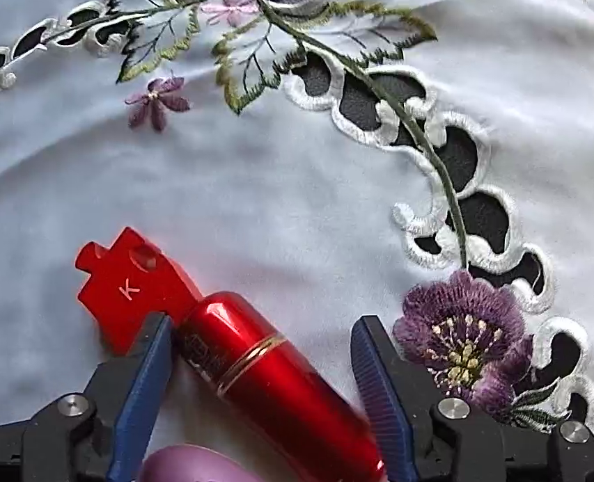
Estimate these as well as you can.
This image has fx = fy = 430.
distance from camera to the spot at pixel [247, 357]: 107 millimeters
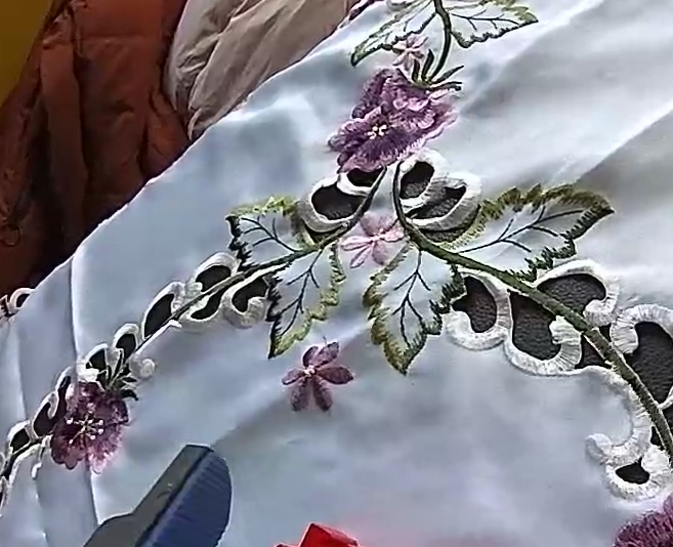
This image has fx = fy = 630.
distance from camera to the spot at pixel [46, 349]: 352 millimeters
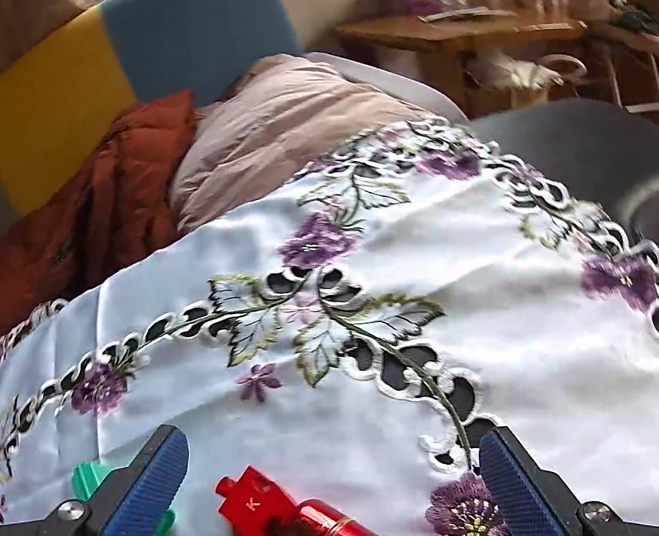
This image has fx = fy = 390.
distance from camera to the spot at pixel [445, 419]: 180 millimeters
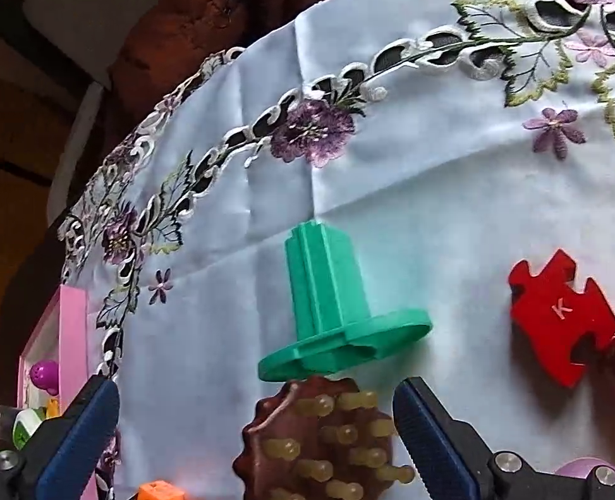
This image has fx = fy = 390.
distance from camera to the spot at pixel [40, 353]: 398 millimeters
